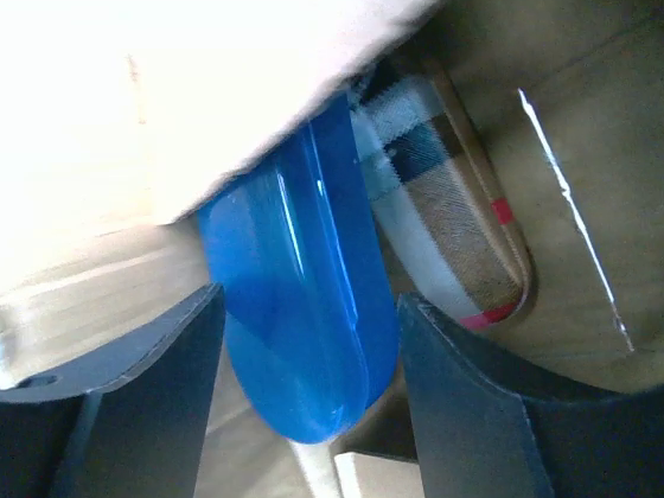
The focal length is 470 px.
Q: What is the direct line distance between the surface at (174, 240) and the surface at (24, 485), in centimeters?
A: Somewhere around 14.6 cm.
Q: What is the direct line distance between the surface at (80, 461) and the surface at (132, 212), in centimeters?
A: Somewhere around 14.9 cm.
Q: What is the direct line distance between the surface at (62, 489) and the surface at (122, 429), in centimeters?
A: Somewhere around 0.5 cm.
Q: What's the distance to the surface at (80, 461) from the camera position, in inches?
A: Close to 1.2 in.
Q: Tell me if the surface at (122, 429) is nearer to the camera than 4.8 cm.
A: Yes
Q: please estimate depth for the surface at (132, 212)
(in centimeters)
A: 16.6 cm from the camera.
